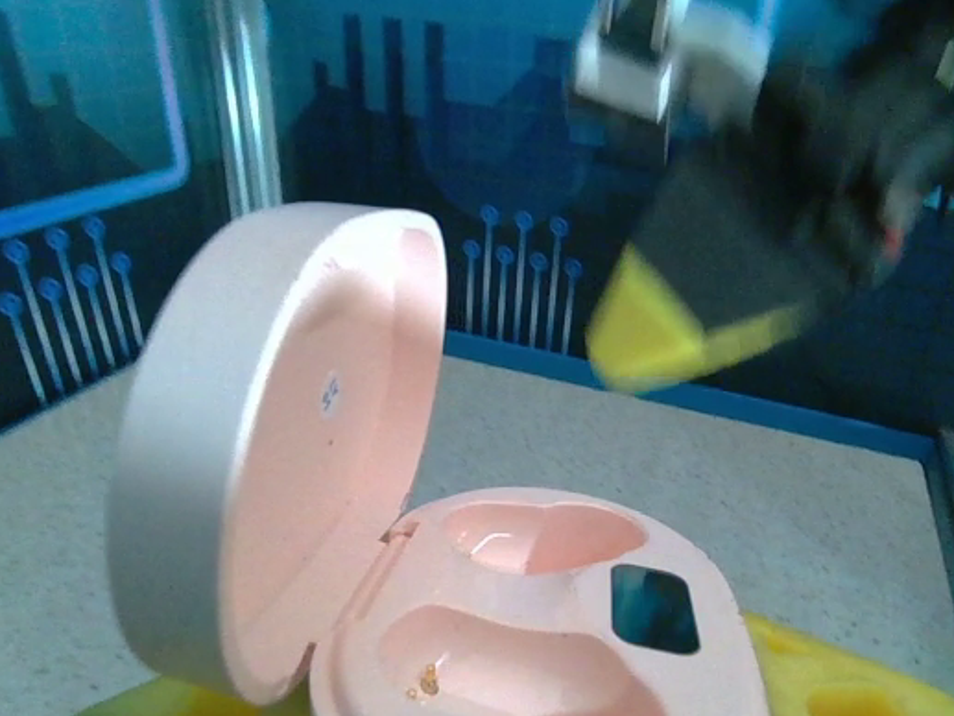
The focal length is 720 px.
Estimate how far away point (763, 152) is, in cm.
21.3
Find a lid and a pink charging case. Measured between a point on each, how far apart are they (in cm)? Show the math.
Lid: pixel (242, 432), depth ≈ 4.6 cm
Pink charging case: pixel (484, 700), depth ≈ 6.2 cm
Gap in the image plane ≈ 2.8 cm
Depth gap = 6.2 - 4.6 = 1.6 cm
Distance = √(gap in the image plane² + depth gap²) = √(2.8² + 1.6²) = 3.2 cm
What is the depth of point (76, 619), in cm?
41.2
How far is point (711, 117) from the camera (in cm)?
25.6
